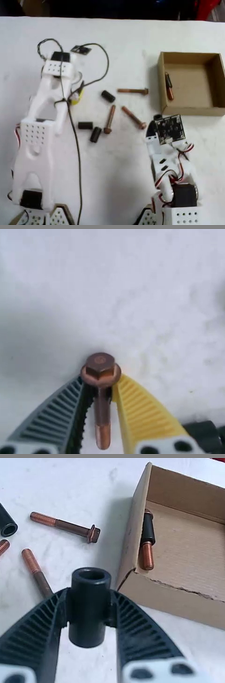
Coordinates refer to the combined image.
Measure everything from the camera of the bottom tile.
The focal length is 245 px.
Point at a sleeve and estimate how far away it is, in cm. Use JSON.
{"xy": [89, 618], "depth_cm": 12.2}
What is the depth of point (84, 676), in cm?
18.7
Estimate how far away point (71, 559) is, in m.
0.244
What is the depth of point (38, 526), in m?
0.258
